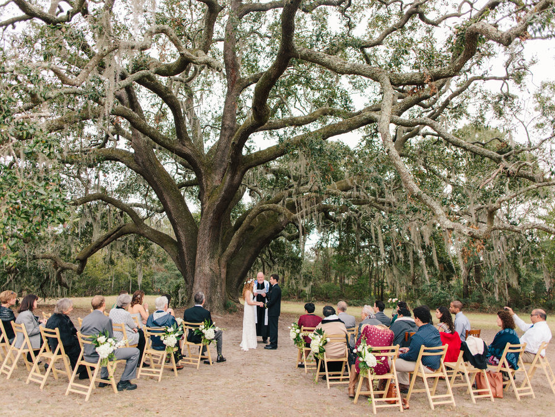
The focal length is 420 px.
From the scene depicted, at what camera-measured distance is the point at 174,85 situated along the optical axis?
13.1 m

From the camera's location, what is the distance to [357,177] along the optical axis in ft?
35.9

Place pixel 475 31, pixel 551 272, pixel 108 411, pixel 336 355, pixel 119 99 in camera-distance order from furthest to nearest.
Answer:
pixel 551 272 → pixel 119 99 → pixel 475 31 → pixel 336 355 → pixel 108 411

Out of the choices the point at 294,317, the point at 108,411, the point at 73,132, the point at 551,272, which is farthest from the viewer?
the point at 551,272

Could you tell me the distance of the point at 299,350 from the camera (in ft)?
20.9

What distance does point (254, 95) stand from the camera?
831 cm

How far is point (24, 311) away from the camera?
5.54 meters

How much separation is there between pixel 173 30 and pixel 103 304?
24.5ft

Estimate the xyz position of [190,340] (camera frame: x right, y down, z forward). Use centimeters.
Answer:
(-132, 199, 627)

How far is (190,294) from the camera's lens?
1239 centimetres

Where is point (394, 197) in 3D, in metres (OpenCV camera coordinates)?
(3.36, -0.32, 12.08)

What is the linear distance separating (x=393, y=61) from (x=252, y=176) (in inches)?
254

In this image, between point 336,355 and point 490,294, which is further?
point 490,294

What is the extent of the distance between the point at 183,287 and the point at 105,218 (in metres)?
4.15

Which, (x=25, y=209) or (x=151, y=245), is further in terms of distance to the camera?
(x=151, y=245)

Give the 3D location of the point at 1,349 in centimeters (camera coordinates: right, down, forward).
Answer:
(-455, 232, 674)

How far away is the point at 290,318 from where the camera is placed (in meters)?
14.7

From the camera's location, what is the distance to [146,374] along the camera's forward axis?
5489 mm

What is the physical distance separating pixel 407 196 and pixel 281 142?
148 inches

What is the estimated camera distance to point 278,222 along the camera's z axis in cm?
1303

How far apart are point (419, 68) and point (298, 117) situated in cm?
303

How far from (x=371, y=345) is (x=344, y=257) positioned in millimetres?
12056

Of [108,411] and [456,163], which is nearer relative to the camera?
[108,411]
